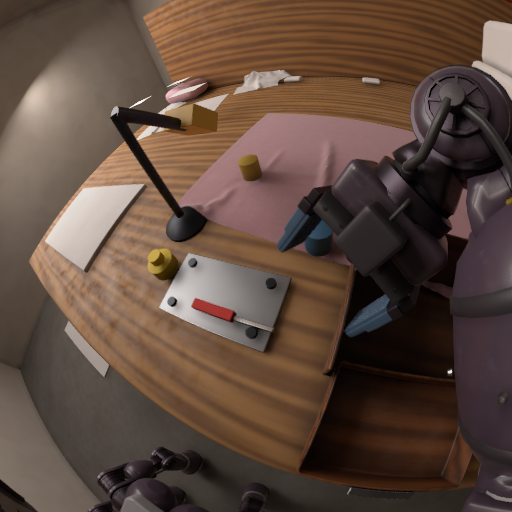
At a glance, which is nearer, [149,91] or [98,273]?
[98,273]

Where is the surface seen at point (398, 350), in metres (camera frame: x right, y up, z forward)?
(0.206, -0.136, 0.256)

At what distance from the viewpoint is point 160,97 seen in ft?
8.04

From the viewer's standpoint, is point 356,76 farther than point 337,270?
Yes

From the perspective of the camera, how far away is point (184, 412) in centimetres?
28.1

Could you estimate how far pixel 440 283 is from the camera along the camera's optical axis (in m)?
0.27

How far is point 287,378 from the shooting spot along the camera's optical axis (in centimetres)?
28.3

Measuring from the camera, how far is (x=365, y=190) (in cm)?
12.8

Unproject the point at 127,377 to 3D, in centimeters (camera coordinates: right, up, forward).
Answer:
(-24.4, -23.1, 33.0)

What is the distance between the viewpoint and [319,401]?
0.25 m

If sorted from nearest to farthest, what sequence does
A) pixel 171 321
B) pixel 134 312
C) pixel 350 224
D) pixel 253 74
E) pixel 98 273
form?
pixel 350 224
pixel 171 321
pixel 134 312
pixel 98 273
pixel 253 74

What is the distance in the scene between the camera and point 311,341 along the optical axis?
0.998ft

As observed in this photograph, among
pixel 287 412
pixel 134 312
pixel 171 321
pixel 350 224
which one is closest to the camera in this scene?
pixel 350 224

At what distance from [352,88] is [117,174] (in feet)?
3.98

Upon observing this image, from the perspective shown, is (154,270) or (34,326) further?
(34,326)

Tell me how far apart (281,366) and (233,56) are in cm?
166.6

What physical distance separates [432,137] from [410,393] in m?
0.31

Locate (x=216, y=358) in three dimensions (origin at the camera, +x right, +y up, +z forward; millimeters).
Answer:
(-62, -162, 323)

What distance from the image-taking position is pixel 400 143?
1.648 ft

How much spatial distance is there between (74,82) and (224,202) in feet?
8.87

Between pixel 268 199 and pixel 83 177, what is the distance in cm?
252.0

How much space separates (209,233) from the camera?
1.547 ft

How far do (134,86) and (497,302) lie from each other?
3420mm
